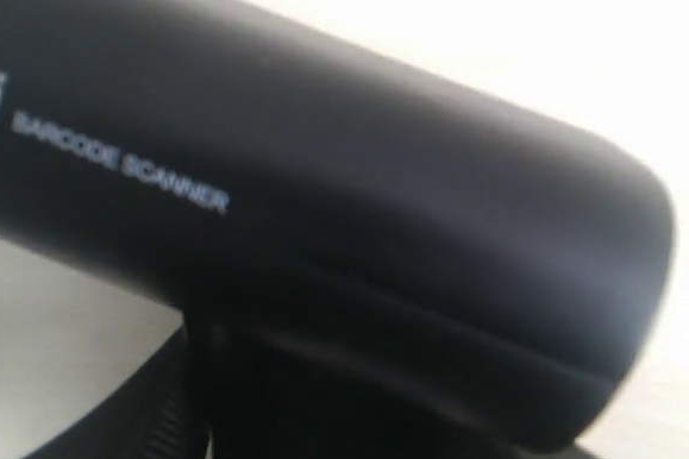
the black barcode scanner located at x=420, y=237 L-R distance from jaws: Right by 0.011 m.
